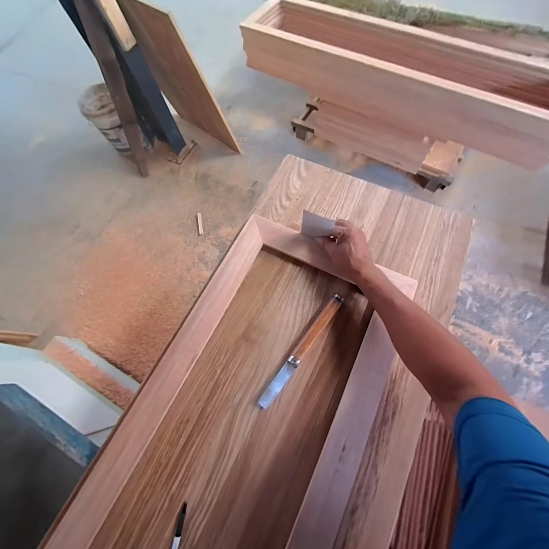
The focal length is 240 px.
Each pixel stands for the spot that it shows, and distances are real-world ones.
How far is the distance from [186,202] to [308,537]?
1.74 m

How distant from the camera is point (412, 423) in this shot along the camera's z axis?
439mm

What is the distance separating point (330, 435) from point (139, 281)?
4.683 feet

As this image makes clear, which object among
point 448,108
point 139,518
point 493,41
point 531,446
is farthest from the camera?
point 493,41

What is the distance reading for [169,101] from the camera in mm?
1770

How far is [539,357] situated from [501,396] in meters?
1.46

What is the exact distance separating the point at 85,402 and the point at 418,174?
214.0 cm

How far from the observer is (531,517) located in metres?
0.19

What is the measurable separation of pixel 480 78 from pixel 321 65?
0.86 metres

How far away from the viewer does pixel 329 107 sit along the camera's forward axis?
1.53m

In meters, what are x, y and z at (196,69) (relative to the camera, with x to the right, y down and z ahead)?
(-0.386, -1.020, 1.203)

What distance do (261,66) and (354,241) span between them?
159.2 cm

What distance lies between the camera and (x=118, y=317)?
142.6cm

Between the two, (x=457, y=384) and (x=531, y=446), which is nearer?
(x=531, y=446)

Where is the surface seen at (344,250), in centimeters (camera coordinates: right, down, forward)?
(13.4, -4.6, 46.4)

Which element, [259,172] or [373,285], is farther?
[259,172]

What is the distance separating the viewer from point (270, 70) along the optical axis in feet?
4.89

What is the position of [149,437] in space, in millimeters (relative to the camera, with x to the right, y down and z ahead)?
(-222, 289, 428)

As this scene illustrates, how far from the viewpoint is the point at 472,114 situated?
45.72 inches

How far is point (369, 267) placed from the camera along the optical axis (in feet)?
1.48

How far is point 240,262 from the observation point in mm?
543

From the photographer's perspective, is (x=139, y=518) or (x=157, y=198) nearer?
(x=139, y=518)

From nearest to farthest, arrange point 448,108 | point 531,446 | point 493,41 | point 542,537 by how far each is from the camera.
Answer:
1. point 542,537
2. point 531,446
3. point 448,108
4. point 493,41
